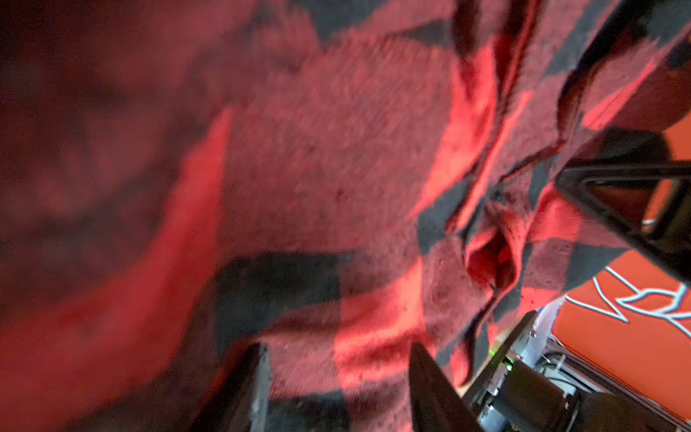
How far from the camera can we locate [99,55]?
0.05 meters

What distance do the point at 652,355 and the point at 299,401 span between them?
69.6cm

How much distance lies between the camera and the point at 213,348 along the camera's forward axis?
8.9 cm

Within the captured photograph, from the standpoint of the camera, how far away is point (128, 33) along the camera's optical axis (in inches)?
2.02

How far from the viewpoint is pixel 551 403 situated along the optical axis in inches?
14.13

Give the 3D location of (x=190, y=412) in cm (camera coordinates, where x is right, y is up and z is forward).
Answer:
(-4.8, -5.6, 9.0)

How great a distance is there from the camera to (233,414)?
0.237 feet

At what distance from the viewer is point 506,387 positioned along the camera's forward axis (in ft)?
1.24

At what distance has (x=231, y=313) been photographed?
0.09 m

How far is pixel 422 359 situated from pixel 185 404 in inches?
2.88

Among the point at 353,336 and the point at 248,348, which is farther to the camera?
the point at 353,336

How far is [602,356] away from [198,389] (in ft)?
2.53

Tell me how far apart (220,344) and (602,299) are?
2.254 feet

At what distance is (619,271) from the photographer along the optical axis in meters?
0.51

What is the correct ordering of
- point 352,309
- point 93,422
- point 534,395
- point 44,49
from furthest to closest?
point 534,395 > point 352,309 > point 93,422 > point 44,49

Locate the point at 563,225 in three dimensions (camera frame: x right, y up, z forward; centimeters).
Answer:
(14.5, -0.5, 19.9)

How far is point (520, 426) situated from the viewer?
36.3cm

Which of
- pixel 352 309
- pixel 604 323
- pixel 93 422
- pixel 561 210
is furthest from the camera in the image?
pixel 604 323

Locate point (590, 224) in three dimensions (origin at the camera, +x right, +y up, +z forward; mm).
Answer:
(158, -4, 193)

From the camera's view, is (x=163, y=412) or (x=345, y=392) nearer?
(x=163, y=412)

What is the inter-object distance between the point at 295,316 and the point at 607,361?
2.467 feet

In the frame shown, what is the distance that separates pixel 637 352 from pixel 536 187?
0.61 metres

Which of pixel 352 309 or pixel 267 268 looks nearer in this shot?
pixel 267 268
